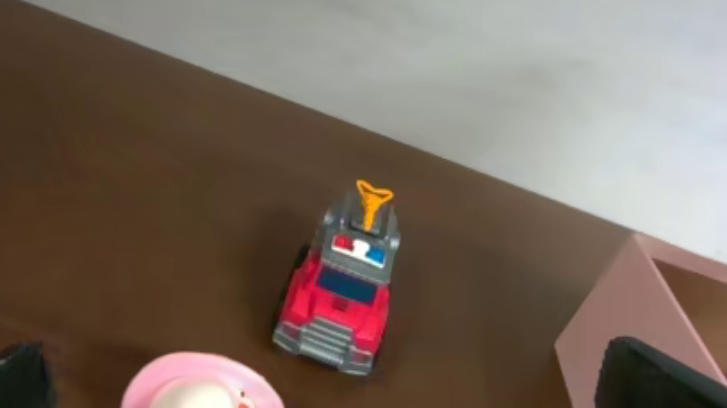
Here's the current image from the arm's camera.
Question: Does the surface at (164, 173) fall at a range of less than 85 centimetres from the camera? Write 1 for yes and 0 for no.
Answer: 1

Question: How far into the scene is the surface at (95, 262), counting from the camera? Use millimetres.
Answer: 337

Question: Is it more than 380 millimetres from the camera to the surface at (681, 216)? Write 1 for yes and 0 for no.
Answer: 1

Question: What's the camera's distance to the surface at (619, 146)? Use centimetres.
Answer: 60.9

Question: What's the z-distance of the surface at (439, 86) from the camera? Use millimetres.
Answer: 603

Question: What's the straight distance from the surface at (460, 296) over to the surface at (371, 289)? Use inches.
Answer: 5.5

